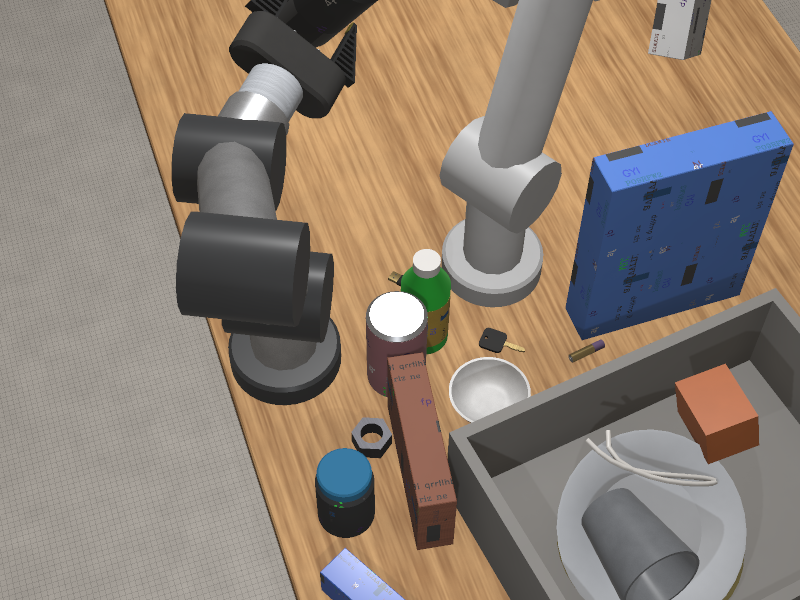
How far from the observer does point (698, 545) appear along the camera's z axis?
1388 millimetres

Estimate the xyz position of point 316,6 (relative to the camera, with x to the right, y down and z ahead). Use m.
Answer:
(-0.094, -0.332, 1.544)

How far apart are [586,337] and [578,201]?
0.679ft

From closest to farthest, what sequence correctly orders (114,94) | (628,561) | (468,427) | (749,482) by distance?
(628,561), (468,427), (749,482), (114,94)

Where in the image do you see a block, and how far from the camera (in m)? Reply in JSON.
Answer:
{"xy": [717, 413], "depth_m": 1.364}

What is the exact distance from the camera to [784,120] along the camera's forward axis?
1.783 metres

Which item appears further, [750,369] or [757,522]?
[750,369]

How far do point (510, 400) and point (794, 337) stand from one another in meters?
0.314

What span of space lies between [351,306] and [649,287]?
34.5cm

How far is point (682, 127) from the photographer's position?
1.774 meters

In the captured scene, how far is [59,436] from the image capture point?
2.285 metres

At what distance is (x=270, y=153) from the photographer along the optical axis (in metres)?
1.411

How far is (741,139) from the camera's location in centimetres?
140.4

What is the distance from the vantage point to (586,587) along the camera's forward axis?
135.0cm

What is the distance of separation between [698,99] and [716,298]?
329 millimetres

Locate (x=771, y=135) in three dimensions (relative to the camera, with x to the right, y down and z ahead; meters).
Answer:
(0.382, -0.169, 1.407)

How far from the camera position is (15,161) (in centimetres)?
263.6

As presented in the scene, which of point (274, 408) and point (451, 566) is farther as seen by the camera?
point (274, 408)
